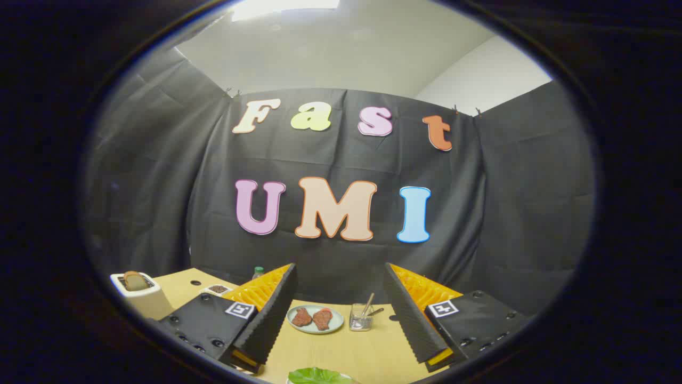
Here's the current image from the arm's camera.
<question>Judge whether the surface at (320, 159) lies more than 100 centimetres away from the camera.</question>
<answer>No.</answer>
<question>Say the depth of the surface at (297, 161). Reply in plain English.</question>
<answer>80.2 centimetres from the camera.</answer>
<question>does the surface at (382, 262) exceed 100 centimetres in distance from the camera</question>
<answer>No.</answer>
<question>So how far away from us is the surface at (235, 256) in this picture? Reply in plain English.</question>
<answer>I'd estimate 72.6 centimetres.</answer>
